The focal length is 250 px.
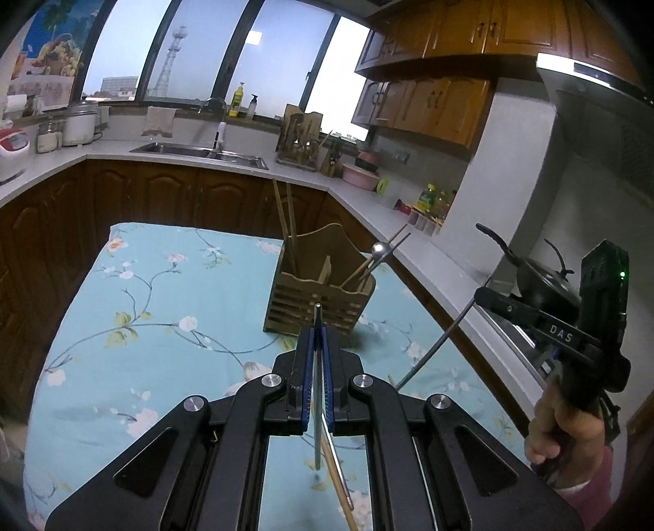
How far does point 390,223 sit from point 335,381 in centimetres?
108.8

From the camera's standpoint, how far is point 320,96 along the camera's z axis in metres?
1.67

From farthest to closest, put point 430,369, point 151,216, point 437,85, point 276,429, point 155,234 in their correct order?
point 151,216 > point 437,85 > point 155,234 > point 430,369 > point 276,429

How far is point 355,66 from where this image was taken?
1570 mm

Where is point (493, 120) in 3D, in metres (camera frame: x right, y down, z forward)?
(0.743, -0.614, 0.714)

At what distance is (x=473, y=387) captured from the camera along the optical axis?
1.335 ft

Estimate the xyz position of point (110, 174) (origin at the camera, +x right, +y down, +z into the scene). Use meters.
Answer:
(-1.085, -0.497, 0.938)

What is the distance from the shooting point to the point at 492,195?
0.77 meters

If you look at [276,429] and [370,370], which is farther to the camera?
[370,370]

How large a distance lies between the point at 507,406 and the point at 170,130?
2.13 metres

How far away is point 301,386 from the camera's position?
7.2 centimetres

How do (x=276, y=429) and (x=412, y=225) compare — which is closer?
(x=276, y=429)

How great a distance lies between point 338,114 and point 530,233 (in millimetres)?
1680

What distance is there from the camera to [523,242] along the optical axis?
721mm

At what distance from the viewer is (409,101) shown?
1.14 m

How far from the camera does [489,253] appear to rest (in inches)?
30.63

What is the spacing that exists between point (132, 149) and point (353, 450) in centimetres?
164.6
